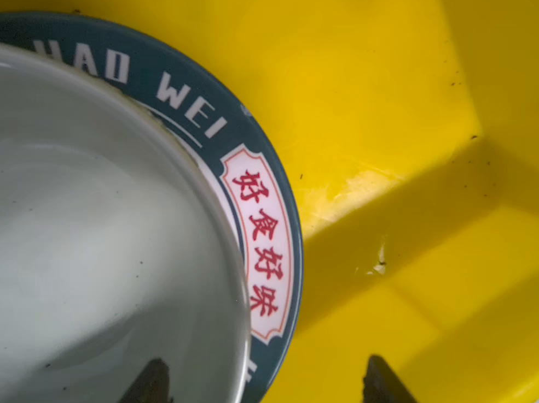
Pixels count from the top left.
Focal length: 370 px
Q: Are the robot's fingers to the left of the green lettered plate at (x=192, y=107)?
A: no
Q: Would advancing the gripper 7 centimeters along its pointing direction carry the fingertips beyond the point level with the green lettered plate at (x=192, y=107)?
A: no
